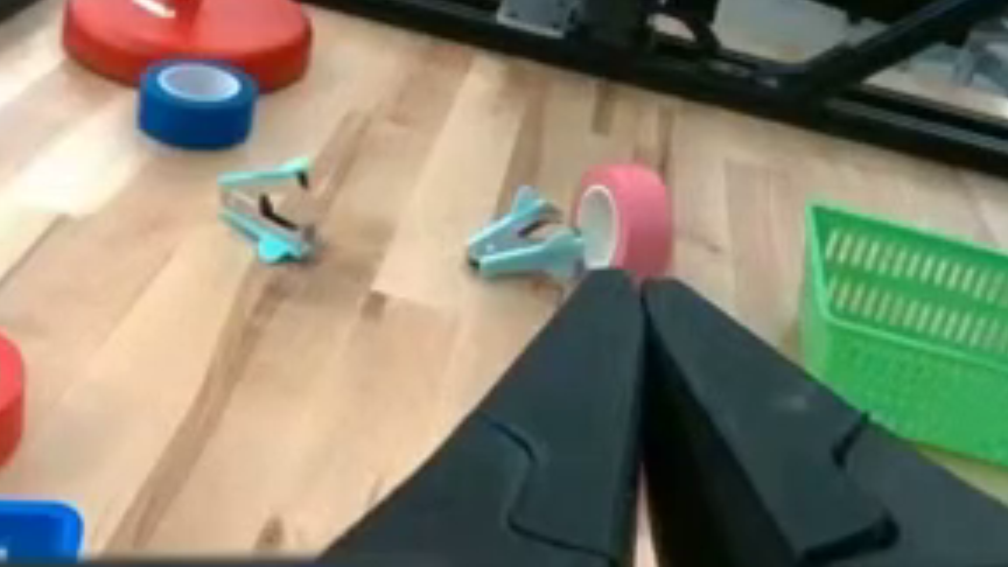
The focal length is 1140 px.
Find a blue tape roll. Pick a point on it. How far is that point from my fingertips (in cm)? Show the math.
Where the fingertips would meet: at (639, 328), depth ≈ 11.0 cm
Blue tape roll: at (194, 96), depth ≈ 61.8 cm
Forward = object depth − fingertip depth = 61.8 − 11.0 = 50.8 cm
Right of the fingertips ≈ -19.6 cm
Down from the fingertips ≈ -3.8 cm
Total distance = √(forward² + right² + down²) = √(50.8² + (-19.6)² + (-3.8)²) = 54.6 cm
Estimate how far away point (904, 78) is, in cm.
96.1
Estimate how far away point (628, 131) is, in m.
0.77
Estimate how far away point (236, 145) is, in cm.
63.4
